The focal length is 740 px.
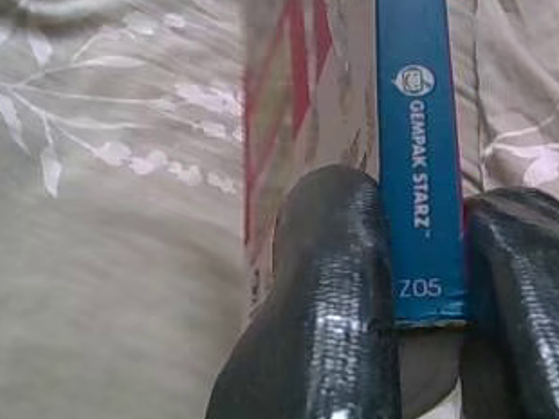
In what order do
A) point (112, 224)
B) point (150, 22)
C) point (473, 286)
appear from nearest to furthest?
point (473, 286) → point (112, 224) → point (150, 22)

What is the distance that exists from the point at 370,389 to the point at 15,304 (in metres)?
0.23

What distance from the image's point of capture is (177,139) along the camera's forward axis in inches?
13.83

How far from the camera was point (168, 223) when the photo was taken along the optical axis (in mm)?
321

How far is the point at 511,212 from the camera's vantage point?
0.286 ft

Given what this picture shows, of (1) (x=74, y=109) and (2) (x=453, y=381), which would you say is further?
(1) (x=74, y=109)

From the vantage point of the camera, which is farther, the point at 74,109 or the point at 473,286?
the point at 74,109

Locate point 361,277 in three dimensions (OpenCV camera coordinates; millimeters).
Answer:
(8, 7, 73)

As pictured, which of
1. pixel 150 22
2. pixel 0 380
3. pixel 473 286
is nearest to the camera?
pixel 473 286

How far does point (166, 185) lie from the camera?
333 millimetres

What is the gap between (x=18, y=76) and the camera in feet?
1.06

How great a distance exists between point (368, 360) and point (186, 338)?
0.24 metres

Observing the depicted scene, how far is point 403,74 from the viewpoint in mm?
99

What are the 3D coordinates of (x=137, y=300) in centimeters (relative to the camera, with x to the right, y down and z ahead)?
(-5.4, 3.5, 29.3)

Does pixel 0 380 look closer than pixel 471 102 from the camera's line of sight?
Yes

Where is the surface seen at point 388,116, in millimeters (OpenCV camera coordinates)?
(14, -12, 95)

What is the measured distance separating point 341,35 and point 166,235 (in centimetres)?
19.0

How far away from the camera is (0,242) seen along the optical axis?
0.903 ft

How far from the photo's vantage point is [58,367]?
0.26 metres

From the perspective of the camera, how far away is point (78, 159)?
0.32 metres

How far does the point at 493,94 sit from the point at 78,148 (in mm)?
276

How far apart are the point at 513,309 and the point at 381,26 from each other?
0.164ft
